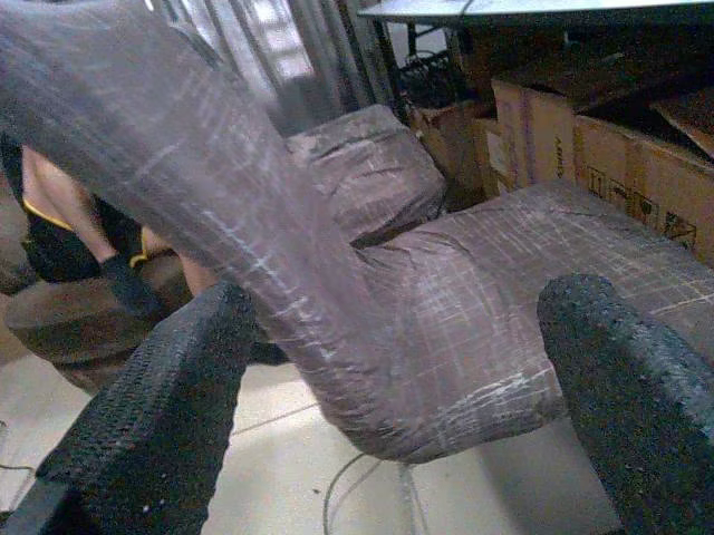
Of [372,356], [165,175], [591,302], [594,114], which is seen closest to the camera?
[591,302]

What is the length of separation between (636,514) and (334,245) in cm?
61.0

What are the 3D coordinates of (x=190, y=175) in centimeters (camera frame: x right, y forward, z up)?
(-13.6, 36.4, 7.4)

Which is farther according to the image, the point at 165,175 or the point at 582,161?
the point at 582,161

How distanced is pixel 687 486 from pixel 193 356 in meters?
0.073

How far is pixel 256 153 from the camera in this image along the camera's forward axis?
23.00 inches

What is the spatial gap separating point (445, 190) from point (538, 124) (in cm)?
22.0

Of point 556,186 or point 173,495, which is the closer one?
point 173,495

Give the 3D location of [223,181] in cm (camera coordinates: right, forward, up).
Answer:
(-12.9, 43.2, 8.3)

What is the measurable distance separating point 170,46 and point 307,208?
262 mm

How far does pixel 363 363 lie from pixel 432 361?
0.400 feet

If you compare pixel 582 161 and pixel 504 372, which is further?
pixel 582 161

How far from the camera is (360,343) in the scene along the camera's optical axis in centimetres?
49.5

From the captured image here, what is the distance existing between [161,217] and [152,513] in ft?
1.079

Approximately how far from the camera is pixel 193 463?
0.072 m

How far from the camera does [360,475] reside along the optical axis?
91.5 cm

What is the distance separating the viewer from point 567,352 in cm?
9.0

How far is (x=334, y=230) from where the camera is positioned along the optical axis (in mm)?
720

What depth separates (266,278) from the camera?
39.3 centimetres

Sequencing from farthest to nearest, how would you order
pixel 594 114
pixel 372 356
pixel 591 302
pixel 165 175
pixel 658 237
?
pixel 594 114
pixel 658 237
pixel 372 356
pixel 165 175
pixel 591 302

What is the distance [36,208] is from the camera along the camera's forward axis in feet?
3.797

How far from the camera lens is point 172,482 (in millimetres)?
65

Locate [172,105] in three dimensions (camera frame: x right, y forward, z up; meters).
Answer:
(-0.182, 0.440, 0.158)
